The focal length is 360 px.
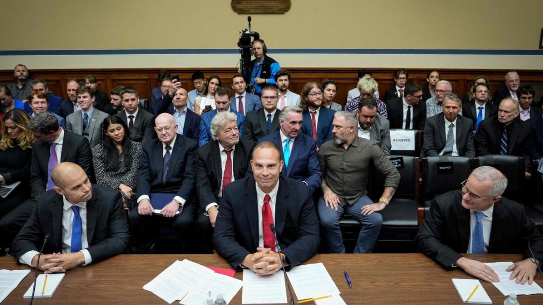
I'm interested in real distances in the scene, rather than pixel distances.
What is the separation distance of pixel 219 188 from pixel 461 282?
6.85 ft

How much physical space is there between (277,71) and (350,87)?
2189 mm

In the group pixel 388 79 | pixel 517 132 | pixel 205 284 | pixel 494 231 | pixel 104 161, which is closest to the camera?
pixel 205 284

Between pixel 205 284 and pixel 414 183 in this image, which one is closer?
pixel 205 284

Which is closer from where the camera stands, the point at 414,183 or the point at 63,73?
the point at 414,183

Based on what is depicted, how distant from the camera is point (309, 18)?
687cm

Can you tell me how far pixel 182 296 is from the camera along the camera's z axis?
1668 mm

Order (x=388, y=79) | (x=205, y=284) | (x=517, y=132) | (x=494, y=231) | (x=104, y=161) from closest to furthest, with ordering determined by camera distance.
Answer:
1. (x=205, y=284)
2. (x=494, y=231)
3. (x=104, y=161)
4. (x=517, y=132)
5. (x=388, y=79)

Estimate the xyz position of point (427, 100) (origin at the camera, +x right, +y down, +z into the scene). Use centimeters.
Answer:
(235, -79, 538)

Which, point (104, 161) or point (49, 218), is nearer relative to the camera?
point (49, 218)

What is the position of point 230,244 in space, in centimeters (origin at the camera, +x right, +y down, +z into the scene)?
(-23, 52, 200)

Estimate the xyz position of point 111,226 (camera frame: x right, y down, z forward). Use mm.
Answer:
(-997, 462, 2221)

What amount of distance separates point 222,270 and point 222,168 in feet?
4.91

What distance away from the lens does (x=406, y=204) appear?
327 cm

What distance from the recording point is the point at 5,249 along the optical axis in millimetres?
3348

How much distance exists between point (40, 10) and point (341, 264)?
7676 mm

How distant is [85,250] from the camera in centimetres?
192

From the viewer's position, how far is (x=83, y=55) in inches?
272

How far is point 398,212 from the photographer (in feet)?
10.2

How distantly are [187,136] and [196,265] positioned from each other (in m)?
2.87

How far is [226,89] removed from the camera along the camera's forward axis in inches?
176

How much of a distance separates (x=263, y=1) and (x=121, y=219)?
5748 millimetres

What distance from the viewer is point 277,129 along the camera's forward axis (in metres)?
4.20
